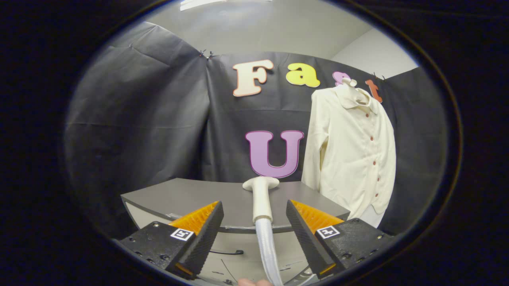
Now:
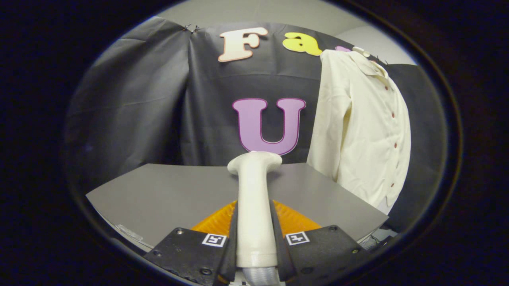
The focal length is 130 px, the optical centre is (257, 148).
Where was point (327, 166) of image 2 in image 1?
[314, 182]
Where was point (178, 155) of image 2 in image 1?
[200, 174]
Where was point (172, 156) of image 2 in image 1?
[194, 175]
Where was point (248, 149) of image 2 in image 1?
[257, 172]
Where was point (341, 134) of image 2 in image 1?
[320, 159]
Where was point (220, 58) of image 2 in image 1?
[235, 93]
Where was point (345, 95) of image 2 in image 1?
[323, 132]
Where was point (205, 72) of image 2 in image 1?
[222, 103]
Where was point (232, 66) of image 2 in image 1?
[244, 100]
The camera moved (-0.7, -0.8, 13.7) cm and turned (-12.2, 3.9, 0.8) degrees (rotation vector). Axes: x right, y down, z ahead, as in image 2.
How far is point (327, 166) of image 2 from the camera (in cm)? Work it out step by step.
In image 1: (314, 182)
Lens distortion: too large to triangulate
Estimated depth ≈ 25.7 cm
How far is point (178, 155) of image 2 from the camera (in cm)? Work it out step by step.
In image 1: (200, 174)
Lens distortion: too large to triangulate
Estimated depth ≈ 48.7 cm
